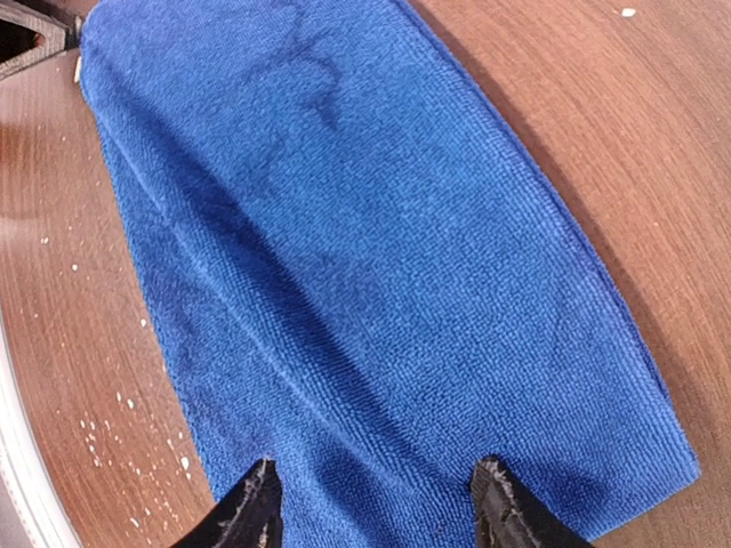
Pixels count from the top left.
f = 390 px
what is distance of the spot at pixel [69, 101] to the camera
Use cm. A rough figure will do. 19 cm
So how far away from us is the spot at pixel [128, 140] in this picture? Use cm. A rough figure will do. 14 cm
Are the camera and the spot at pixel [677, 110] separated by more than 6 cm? Yes
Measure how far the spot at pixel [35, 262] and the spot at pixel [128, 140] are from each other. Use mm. 138 mm
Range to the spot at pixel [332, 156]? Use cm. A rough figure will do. 11 cm
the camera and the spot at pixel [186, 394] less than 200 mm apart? Yes
